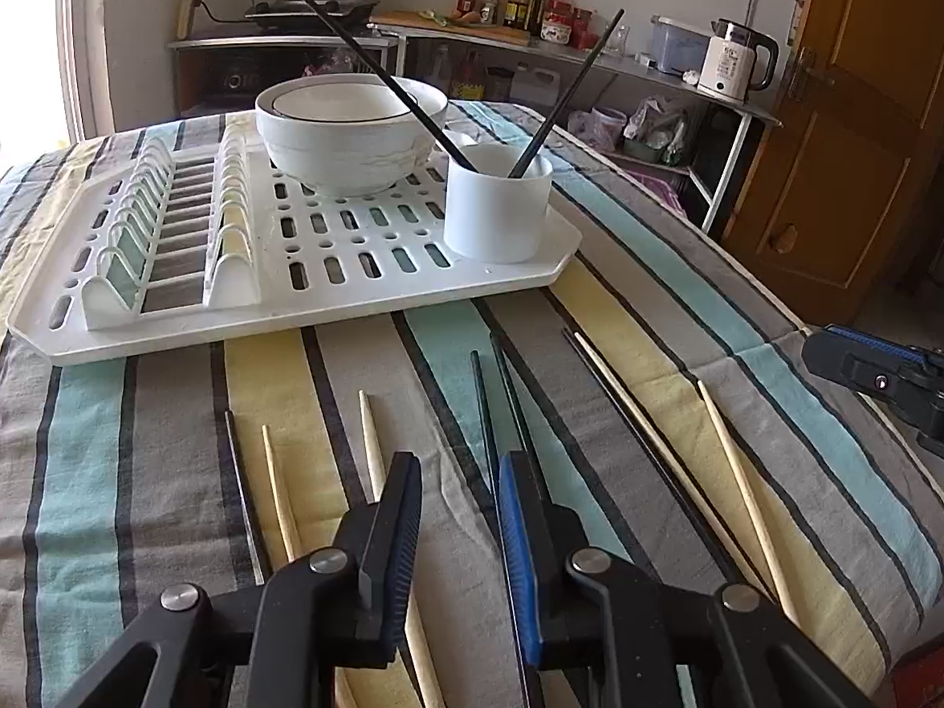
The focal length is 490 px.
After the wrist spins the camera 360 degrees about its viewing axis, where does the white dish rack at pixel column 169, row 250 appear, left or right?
Left
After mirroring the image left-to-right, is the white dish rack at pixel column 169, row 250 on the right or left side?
Right
